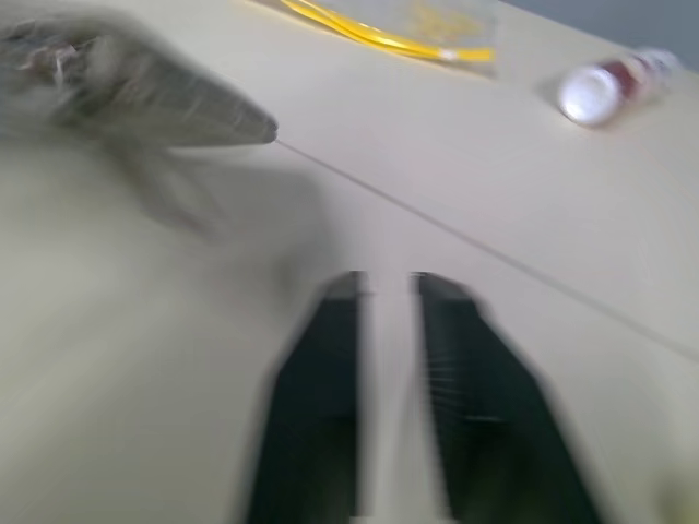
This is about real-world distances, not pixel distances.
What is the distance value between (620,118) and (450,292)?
333mm

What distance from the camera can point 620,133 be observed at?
12.38 inches

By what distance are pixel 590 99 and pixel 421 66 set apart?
12.7 centimetres

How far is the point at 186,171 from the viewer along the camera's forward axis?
18.2 centimetres

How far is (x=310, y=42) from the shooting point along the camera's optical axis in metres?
0.344

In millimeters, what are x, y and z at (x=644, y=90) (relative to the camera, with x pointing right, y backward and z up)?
(239, -339, 136)

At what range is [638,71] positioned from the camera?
331mm

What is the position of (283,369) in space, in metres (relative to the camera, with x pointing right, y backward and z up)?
(-0.009, -0.067, -0.017)

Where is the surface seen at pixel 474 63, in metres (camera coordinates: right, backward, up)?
(0.109, -0.357, 0.165)

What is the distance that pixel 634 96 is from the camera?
32.8 cm

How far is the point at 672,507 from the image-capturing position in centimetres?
14.2

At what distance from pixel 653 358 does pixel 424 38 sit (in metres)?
0.309

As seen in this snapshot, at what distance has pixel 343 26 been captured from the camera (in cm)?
34.9

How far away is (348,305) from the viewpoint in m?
0.080

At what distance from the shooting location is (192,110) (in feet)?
0.396

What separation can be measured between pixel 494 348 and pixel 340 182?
0.547ft
